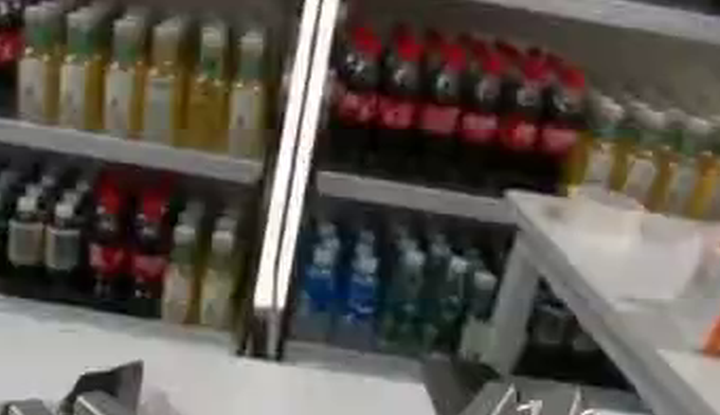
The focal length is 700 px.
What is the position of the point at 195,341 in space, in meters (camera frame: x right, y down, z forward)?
(-0.296, 0.241, 1.225)

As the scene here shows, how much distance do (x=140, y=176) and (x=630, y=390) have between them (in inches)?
40.54

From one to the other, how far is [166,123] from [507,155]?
59.1 cm

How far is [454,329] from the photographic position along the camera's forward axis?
1.331 m

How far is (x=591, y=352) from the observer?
1.366 meters

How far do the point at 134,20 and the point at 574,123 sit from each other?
0.771 m

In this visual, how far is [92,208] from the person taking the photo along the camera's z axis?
1236mm

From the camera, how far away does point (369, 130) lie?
122.9 cm

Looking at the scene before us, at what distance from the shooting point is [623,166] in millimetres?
1284

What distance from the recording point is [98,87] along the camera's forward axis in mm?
1151

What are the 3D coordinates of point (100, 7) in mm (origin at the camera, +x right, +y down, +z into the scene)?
(-460, -354, 1200)

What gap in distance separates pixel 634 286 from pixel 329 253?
592 millimetres

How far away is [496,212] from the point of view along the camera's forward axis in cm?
125.2

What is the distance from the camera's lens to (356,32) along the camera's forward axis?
1.230m

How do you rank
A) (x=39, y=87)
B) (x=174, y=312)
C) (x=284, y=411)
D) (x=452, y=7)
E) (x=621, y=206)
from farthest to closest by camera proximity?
(x=452, y=7) → (x=174, y=312) → (x=39, y=87) → (x=621, y=206) → (x=284, y=411)

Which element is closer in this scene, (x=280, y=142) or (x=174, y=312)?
(x=280, y=142)

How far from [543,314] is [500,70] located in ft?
1.483

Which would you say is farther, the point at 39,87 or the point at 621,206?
the point at 39,87

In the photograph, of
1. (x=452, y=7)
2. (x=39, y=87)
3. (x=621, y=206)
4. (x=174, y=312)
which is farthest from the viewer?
(x=452, y=7)

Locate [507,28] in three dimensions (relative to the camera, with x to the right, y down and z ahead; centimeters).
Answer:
(29.8, -36.9, 151.1)

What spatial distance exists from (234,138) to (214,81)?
0.330 ft

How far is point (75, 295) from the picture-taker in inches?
48.45
